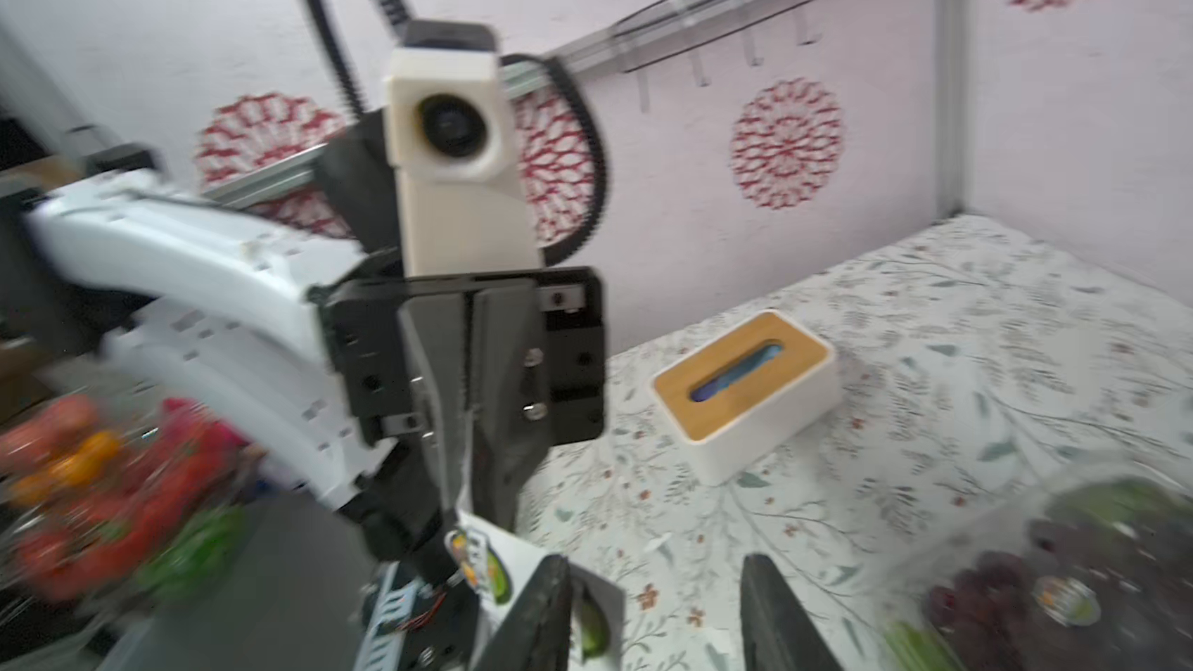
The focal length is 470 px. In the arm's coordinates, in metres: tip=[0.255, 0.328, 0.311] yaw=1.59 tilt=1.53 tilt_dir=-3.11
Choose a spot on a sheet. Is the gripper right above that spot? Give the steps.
Sheet: at (483, 560)
Where the gripper would land: below the picture
Gap right in the picture ≈ -0.036 m
Gap up in the picture ≈ 0.006 m
Picture right, in the arm's axes = (cos(yaw), sin(yaw)) = (cos(1.59), sin(1.59)) = (-0.019, 1.000)
Picture up, in the arm's axes = (-sin(yaw), cos(yaw)) = (-1.000, -0.019)
Move = gap right × picture right + gap up × picture up = -0.036 × (-0.019, 1.000) + 0.006 × (-1.000, -0.019) = (-0.005, -0.036) m
New position = tip + move = (0.255, 0.328) + (-0.005, -0.036) = (0.250, 0.292) m
Length of the move = √((-0.005)² + (-0.036)²) = 0.036 m
Lined up (within 0.02 m)? 0.036 ≥ 0.02, so no
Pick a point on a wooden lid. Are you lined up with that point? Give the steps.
Wooden lid: at (746, 383)
Where the gripper would land: below the picture
Gap right in the picture ≈ 0.025 m
Gap up in the picture ≈ 0.335 m
Picture right, in the arm's axes = (cos(yaw), sin(yaw)) = (cos(1.59), sin(1.59)) = (-0.019, 1.000)
Picture up, in the arm's axes = (-sin(yaw), cos(yaw)) = (-1.000, -0.019)
Move = gap right × picture right + gap up × picture up = 0.025 × (-0.019, 1.000) + 0.335 × (-1.000, -0.019) = (-0.335, 0.019) m
New position = tip + move = (0.255, 0.328) + (-0.335, 0.019) = (-0.080, 0.347) m
Length of the move = √((-0.335)² + 0.019²) = 0.336 m
Lined up (within 0.02 m)? 0.336 ≥ 0.02, so no
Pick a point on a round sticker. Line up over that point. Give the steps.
Round sticker: at (1060, 599)
Where the gripper would land: below the picture
Gap right in the picture ≈ 0.154 m
Gap up in the picture ≈ 0.088 m
Picture right, in the arm's axes = (cos(yaw), sin(yaw)) = (cos(1.59), sin(1.59)) = (-0.019, 1.000)
Picture up, in the arm's axes = (-sin(yaw), cos(yaw)) = (-1.000, -0.019)
Move = gap right × picture right + gap up × picture up = 0.154 × (-0.019, 1.000) + 0.088 × (-1.000, -0.019) = (-0.091, 0.152) m
New position = tip + move = (0.255, 0.328) + (-0.091, 0.152) = (0.164, 0.480) m
Length of the move = √((-0.091)² + 0.152²) = 0.177 m
Lined up before moving (within 0.02 m)? 0.177 ≥ 0.02, so no
